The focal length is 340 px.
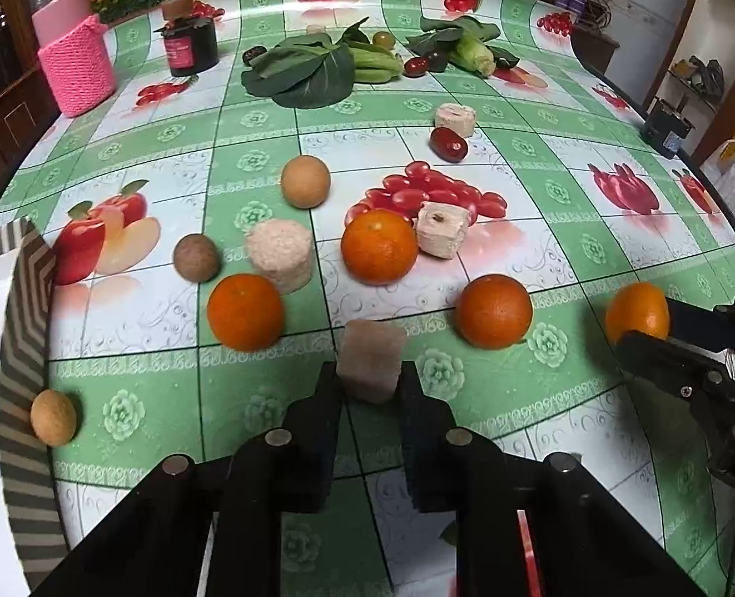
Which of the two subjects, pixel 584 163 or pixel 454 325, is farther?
pixel 584 163

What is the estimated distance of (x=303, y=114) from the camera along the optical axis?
8.60 inches

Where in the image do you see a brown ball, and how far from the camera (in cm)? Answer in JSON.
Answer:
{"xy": [196, 258], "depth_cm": 13.4}

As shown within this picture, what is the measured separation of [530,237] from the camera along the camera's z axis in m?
0.175

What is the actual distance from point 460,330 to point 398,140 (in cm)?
13.8

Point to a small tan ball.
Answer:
(53, 418)

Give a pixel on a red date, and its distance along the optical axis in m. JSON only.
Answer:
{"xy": [448, 144], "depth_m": 0.190}

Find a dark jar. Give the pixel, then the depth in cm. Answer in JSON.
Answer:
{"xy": [192, 45], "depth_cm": 23.5}

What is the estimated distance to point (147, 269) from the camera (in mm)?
147

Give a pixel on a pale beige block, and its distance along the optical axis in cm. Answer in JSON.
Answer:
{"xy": [370, 364], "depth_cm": 11.2}

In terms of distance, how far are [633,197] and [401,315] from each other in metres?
0.238

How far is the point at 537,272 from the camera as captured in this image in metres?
0.163

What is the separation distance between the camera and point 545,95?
0.289 meters

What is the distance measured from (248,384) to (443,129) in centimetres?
18.3

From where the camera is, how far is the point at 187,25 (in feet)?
0.727

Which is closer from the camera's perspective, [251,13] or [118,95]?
[118,95]

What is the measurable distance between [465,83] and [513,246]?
0.207m

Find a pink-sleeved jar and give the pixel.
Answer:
(75, 64)

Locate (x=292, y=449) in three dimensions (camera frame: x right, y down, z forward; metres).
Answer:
(-0.018, 0.037, 0.076)

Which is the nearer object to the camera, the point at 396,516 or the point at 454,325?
the point at 396,516

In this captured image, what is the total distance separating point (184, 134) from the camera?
0.205 metres

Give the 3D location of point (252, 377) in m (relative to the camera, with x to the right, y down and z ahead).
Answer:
(-0.045, 0.031, 0.127)

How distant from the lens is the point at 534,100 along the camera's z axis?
0.903 feet
